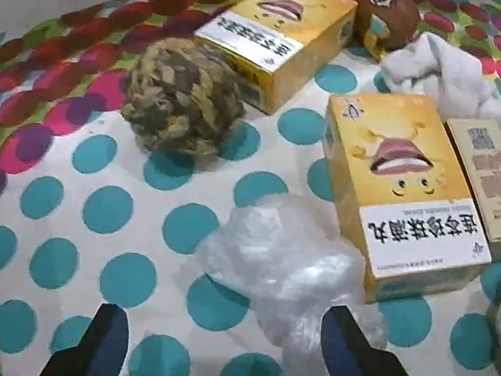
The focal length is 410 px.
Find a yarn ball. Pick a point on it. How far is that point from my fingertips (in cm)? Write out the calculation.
Where the fingertips would meet: at (222, 309), depth ≈ 13.1 cm
Yarn ball: at (183, 102), depth ≈ 15.8 cm
Forward = object depth - fingertip depth = 15.8 - 13.1 = 2.7 cm
Right of the fingertips ≈ -1.6 cm
Down from the fingertips ≈ -7.4 cm
Distance = √(forward² + right² + down²) = √(2.7² + (-1.6)² + (-7.4)²) = 8.0 cm
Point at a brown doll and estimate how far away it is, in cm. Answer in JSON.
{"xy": [383, 3], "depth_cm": 20.1}
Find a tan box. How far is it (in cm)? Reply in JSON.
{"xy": [496, 179], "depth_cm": 14.3}
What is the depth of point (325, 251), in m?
0.128
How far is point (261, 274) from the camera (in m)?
0.131
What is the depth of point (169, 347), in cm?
14.9
